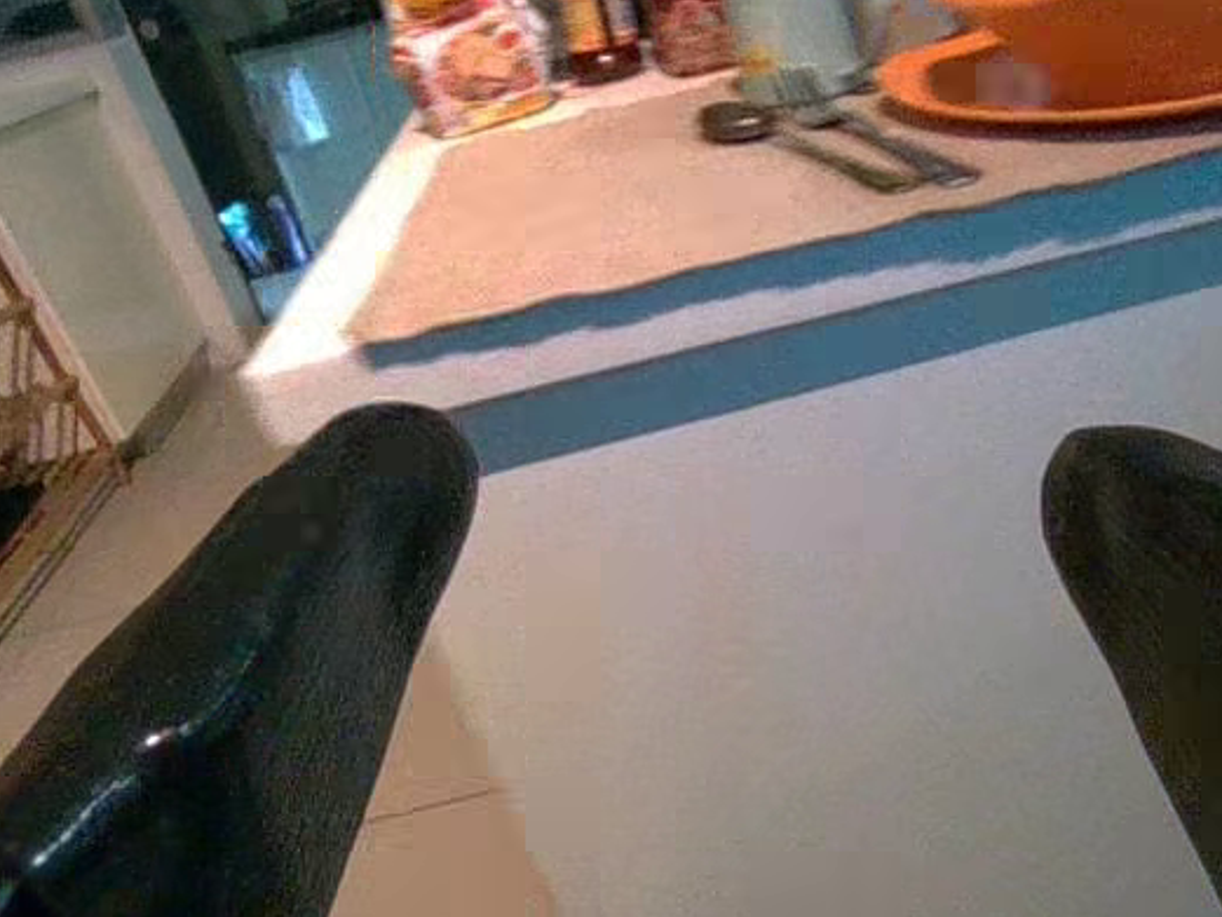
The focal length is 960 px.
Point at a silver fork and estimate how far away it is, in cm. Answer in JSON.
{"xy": [798, 87], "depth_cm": 50.8}
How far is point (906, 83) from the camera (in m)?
0.45
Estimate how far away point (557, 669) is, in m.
0.44
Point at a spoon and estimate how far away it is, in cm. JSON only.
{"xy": [730, 123], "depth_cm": 48.1}
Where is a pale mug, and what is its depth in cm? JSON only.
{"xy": [803, 5], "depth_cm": 48.8}
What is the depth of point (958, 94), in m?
0.44
